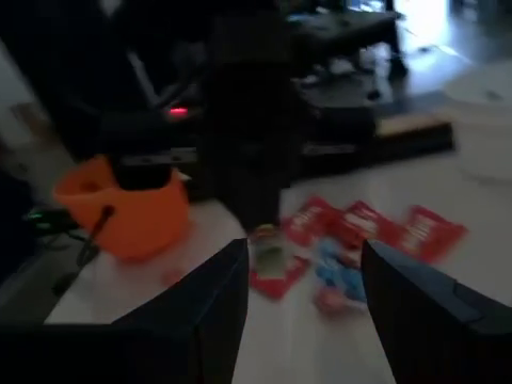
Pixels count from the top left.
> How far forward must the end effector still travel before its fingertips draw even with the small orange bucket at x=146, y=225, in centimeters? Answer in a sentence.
Counting only the direction the gripper points, the small orange bucket at x=146, y=225 is ahead of the jaw tips by 35.7 cm.
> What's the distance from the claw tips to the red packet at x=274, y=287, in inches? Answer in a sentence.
The red packet at x=274, y=287 sits 12.1 in from the gripper's fingertips.
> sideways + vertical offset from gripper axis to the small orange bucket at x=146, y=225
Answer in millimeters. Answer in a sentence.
The in-plane displacement from the gripper axis to the small orange bucket at x=146, y=225 amounts to 199 mm left and 163 mm down.
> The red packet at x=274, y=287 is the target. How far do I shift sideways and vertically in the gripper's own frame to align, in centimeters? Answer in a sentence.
Aligning the claw with the red packet at x=274, y=287 in the gripper frame takes 1.3 cm left and 18.7 cm down.
